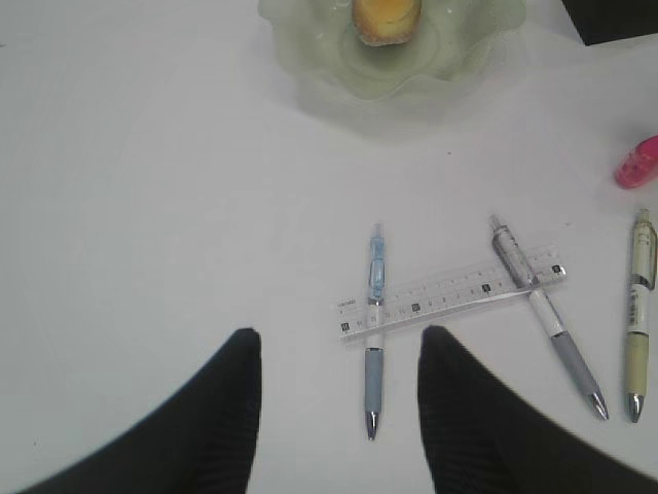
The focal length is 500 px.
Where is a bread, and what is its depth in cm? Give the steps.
Position in the image: (385, 20)
Endpoints: (354, 23), (417, 23)
Size in pixels = 417 - 354 = 63 px
Physical size ≈ 5.4 cm
Depth = focal length × physical size / size in pixels = 500 × 5.4 / 63 = 42.9 cm
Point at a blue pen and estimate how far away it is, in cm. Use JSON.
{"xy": [374, 319], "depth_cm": 34.4}
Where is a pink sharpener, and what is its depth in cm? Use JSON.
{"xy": [637, 164], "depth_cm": 36.1}
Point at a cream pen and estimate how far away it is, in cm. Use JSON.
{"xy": [640, 309], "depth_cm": 33.2}
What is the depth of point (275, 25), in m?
0.43
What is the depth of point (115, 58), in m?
0.50
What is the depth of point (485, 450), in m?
0.07
